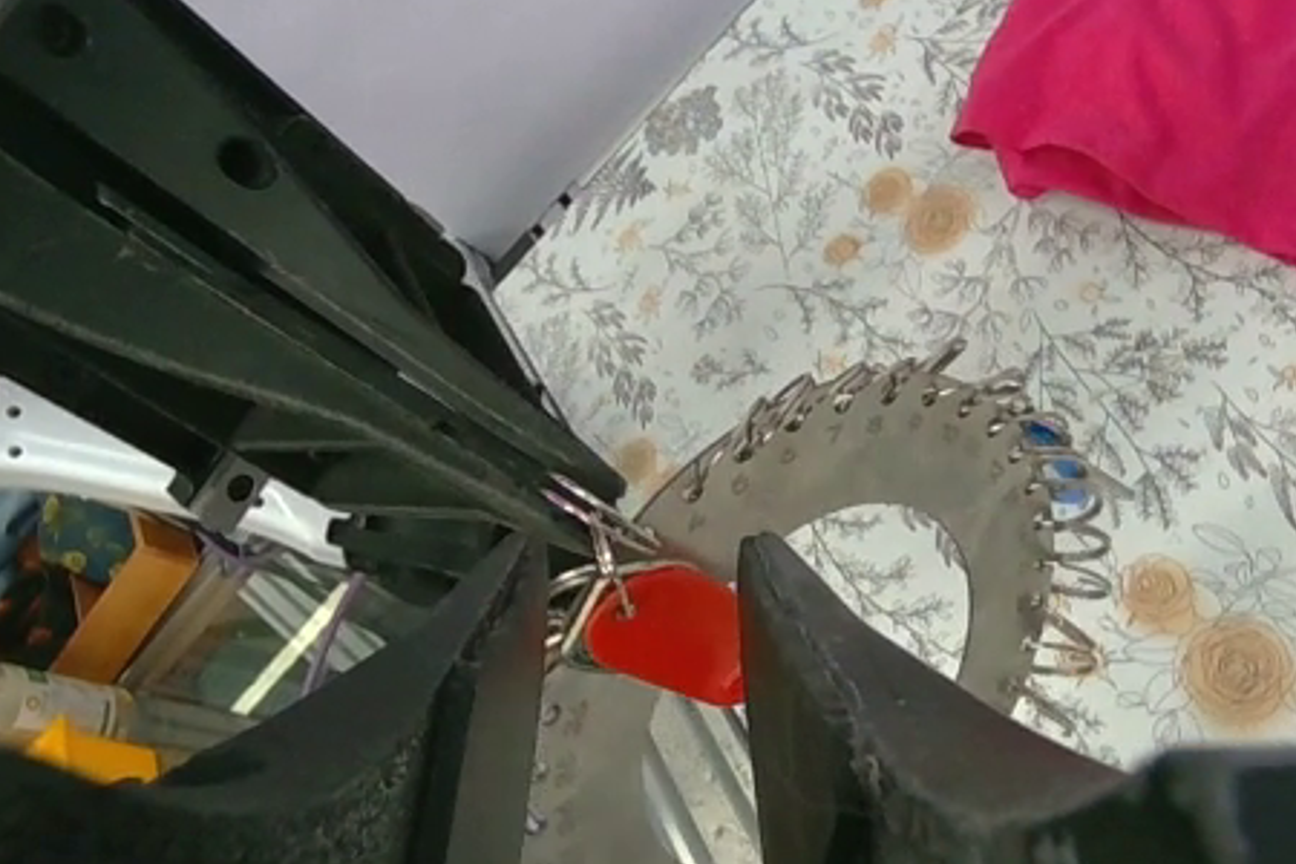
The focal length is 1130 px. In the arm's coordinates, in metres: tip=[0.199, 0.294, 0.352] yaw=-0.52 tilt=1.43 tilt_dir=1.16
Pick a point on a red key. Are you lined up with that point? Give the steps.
Red key: at (675, 640)
Where the gripper would land if lowered straight down: (1272, 856)
Gap right in the image ~ -0.018 m
Gap up in the image ~ -0.001 m
Image right, in the arm's axes = (cos(yaw), sin(yaw)) = (cos(-0.52), sin(-0.52)) = (0.868, -0.497)
Image up, in the arm's axes = (-sin(yaw), cos(yaw)) = (0.497, 0.868)
Move = gap right * image right + gap up * image up = -0.018 * (0.868, -0.497) + (-0.001) * (0.497, 0.868) = (-0.016, 0.008) m
New position = tip + move = (0.199, 0.294) + (-0.016, 0.008) = (0.183, 0.302) m
Distance to move = sqrt((-0.016)**2 + 0.008**2) = 0.018 m
Lined up (within 0.02 m)? 0.018 < 0.02, so yes
